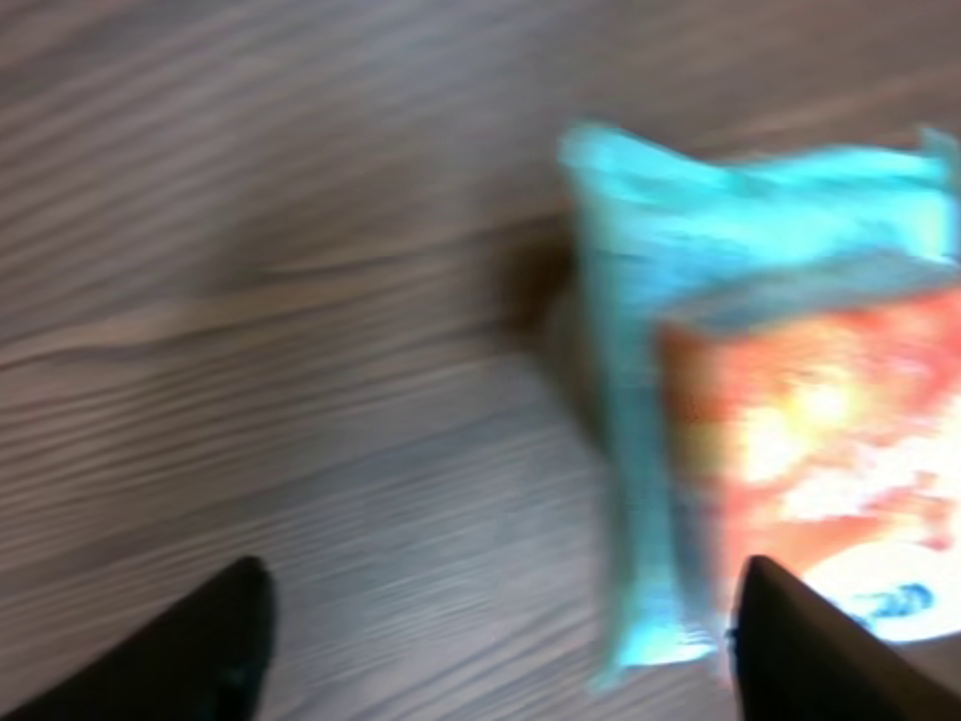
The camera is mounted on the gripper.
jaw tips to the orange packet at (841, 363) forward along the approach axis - 2.1 centimetres.
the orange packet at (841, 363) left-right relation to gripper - Right.
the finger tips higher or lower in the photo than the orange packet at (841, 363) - Lower.
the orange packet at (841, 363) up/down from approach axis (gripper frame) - Up: 2.7 centimetres.
